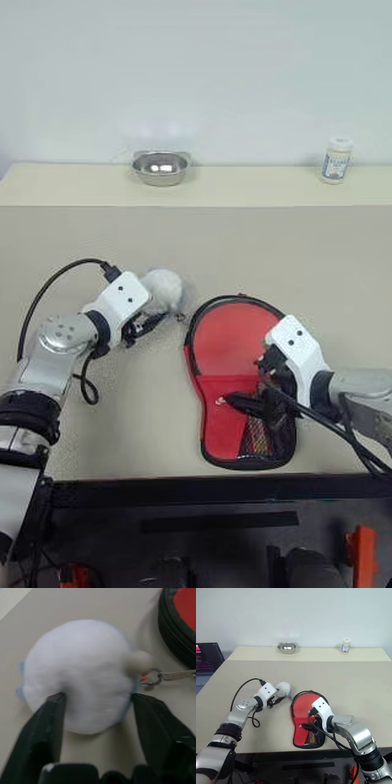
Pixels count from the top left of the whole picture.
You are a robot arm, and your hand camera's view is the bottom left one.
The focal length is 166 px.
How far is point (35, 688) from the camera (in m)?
0.115
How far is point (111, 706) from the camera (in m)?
0.111
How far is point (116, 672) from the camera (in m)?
0.101
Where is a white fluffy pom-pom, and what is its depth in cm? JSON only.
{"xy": [81, 673], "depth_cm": 9.8}
